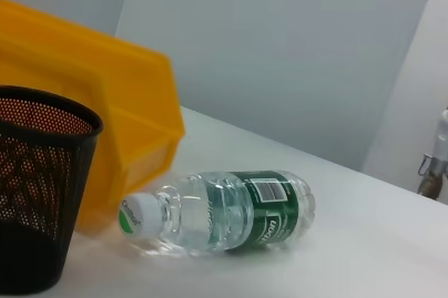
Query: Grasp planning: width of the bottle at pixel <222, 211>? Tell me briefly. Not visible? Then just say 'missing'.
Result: Measured across, the bottle at pixel <222, 211> comes to 5.7cm.
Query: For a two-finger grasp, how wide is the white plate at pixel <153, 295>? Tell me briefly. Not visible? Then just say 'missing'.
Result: missing
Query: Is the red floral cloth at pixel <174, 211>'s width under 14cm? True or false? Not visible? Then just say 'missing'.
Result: missing
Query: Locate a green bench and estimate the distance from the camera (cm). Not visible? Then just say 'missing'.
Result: missing
